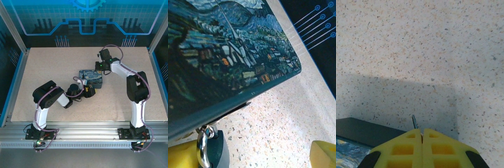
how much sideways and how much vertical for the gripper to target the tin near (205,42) Left: 18 millimeters, then up: 62 millimeters
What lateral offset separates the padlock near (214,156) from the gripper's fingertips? Left: 22 millimeters
